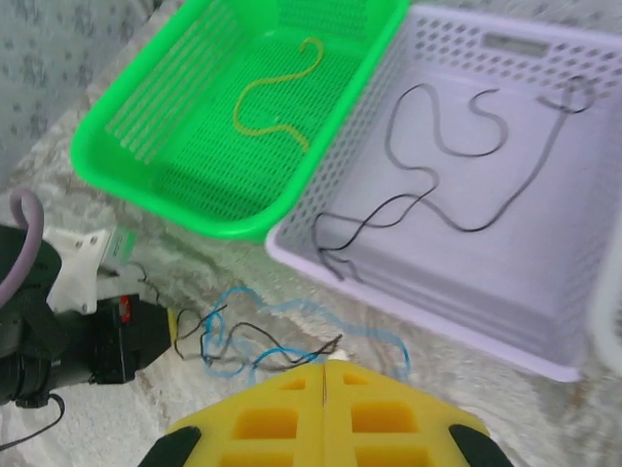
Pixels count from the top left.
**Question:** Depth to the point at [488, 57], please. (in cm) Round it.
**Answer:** 45 cm

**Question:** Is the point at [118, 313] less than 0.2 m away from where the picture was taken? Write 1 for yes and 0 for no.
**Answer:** 0

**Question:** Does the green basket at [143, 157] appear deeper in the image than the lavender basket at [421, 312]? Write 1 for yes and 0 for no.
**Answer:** 1

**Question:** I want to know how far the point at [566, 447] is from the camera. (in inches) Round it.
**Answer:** 12 in

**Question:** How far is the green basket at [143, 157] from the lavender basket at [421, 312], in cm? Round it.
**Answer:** 38 cm

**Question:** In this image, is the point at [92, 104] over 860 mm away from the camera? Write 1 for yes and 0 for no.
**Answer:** 0

